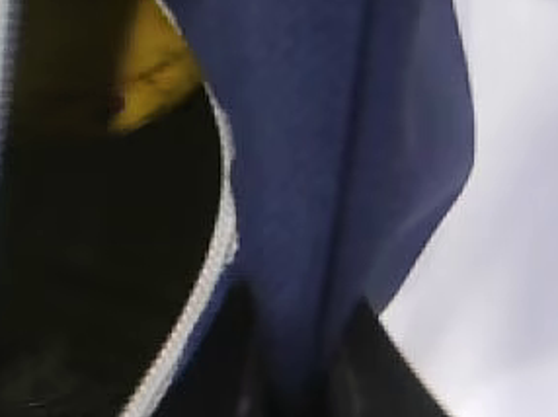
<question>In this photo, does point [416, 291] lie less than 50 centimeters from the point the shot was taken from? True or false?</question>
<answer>True.</answer>
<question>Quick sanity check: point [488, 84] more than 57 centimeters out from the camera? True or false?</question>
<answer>False.</answer>
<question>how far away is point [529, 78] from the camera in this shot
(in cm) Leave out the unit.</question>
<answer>31.6</answer>
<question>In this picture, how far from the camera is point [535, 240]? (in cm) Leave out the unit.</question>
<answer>32.1</answer>
